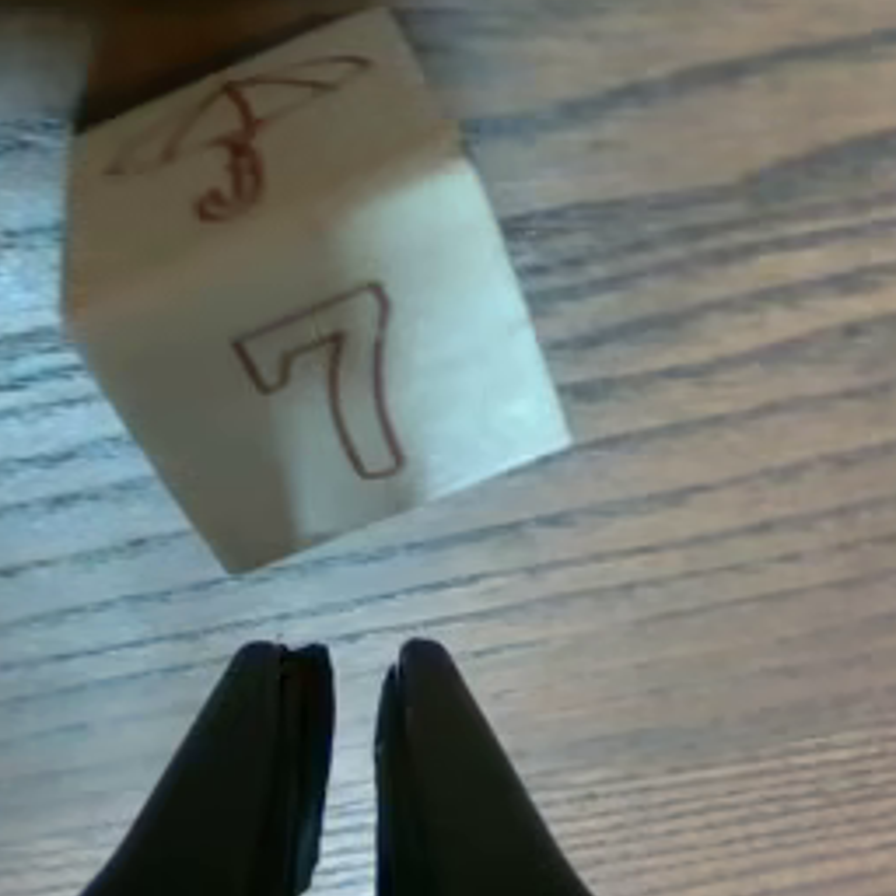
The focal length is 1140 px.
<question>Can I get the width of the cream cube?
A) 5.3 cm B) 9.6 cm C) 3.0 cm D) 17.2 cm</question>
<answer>C</answer>
